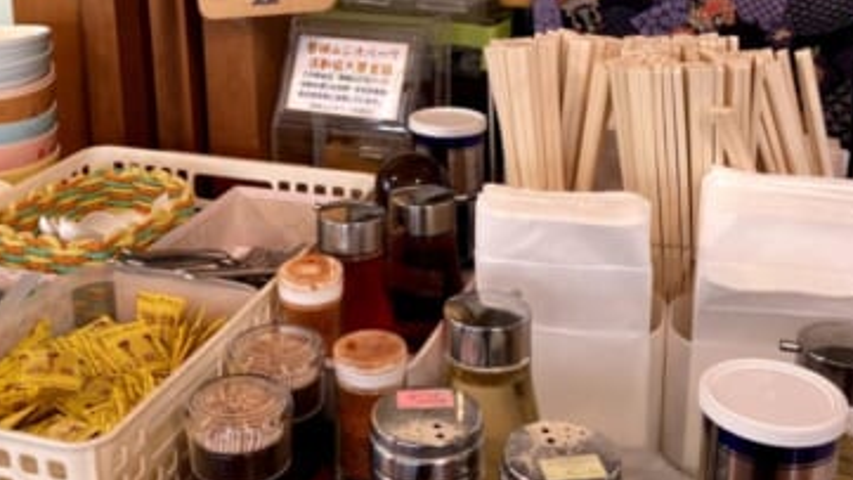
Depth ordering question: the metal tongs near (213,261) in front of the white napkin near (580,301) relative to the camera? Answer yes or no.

no

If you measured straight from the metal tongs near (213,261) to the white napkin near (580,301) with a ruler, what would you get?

approximately 24.7 centimetres

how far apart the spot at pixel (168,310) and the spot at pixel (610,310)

approximately 24.8 centimetres

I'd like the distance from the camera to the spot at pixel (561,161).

approximately 84.5 centimetres

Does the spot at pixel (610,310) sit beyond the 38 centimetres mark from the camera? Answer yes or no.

yes

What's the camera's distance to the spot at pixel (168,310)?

approximately 81.6 centimetres

